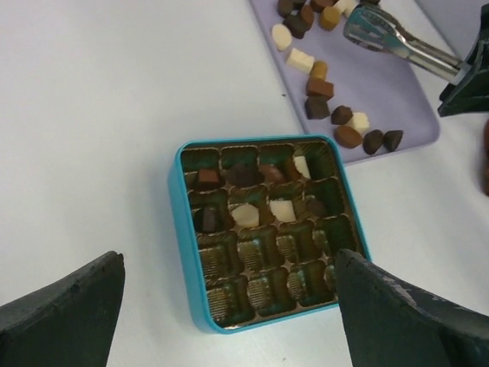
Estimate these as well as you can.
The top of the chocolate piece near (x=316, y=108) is 1.8 centimeters above the tabletop.
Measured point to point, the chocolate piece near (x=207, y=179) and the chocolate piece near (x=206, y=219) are 4.0 centimeters apart.
